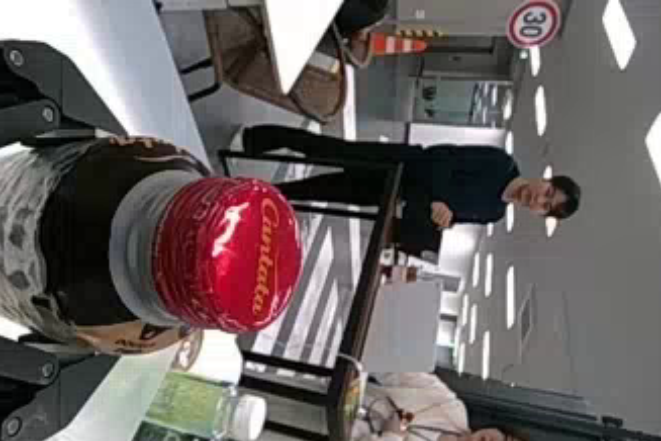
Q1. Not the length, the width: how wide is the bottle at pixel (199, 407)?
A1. about 5.0 centimetres

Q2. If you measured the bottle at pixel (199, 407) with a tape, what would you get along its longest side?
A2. about 10.5 centimetres

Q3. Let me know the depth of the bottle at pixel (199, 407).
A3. about 40.8 centimetres

